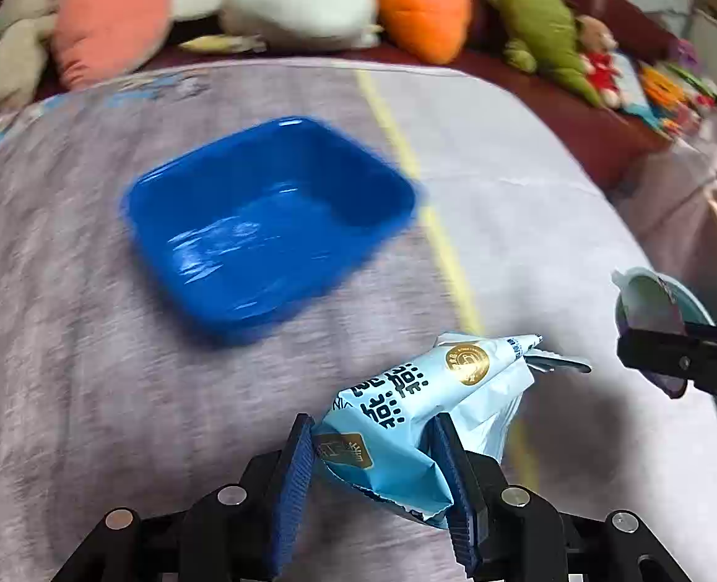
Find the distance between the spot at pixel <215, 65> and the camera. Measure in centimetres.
The depth is 38.9 centimetres.
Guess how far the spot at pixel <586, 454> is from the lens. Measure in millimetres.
The camera is 188 millimetres from the spot at pixel <586, 454>.
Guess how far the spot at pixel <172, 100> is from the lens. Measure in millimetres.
338 millimetres from the camera.
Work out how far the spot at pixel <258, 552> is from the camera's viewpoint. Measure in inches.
Maybe 2.2 inches.
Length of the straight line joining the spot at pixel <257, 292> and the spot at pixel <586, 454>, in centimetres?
Somewhere around 22.6 centimetres.
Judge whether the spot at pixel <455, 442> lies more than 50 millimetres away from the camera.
Yes
